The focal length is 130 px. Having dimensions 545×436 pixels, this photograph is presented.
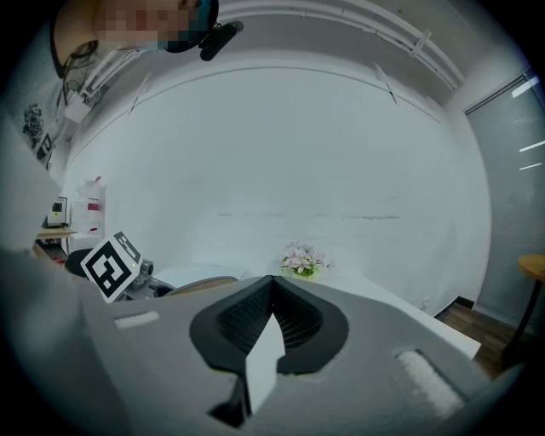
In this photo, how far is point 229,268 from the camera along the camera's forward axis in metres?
0.549

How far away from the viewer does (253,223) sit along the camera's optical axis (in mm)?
581

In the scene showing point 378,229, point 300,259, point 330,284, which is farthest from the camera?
point 378,229

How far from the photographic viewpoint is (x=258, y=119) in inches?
23.44

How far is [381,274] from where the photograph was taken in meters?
0.541

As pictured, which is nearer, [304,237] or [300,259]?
[300,259]

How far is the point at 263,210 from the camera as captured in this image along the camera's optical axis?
58.1cm

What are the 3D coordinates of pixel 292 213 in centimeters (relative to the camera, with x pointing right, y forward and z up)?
(8.7, 57.6, 1.0)

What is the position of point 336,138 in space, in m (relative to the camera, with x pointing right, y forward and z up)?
(0.335, 0.581, 0.408)

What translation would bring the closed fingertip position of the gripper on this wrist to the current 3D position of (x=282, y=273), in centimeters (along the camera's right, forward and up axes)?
(4.9, 46.1, -21.9)

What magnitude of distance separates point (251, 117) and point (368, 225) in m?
0.836

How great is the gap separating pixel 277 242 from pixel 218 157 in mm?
515

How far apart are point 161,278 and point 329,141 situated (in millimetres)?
953

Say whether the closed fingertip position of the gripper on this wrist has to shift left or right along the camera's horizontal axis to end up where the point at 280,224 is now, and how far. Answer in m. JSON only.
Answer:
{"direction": "right", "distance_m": 0.040}

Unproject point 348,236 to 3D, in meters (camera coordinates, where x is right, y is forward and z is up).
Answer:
(0.362, 0.562, -0.100)

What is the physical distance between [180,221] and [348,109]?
1.168 metres

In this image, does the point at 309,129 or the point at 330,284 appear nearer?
the point at 330,284

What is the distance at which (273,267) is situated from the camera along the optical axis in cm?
57.1

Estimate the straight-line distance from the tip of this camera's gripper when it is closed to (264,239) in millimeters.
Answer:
475

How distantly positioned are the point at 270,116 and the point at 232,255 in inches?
29.32

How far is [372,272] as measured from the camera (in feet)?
1.789

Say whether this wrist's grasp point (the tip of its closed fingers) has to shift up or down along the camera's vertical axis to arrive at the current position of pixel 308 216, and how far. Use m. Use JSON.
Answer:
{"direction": "up", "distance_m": 0.047}

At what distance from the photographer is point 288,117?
591 mm

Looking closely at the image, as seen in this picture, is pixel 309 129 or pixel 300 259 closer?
pixel 300 259

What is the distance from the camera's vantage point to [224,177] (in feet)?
1.941

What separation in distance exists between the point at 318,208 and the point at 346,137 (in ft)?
1.415

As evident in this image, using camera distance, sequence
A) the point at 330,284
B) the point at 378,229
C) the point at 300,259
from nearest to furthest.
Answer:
the point at 300,259, the point at 330,284, the point at 378,229
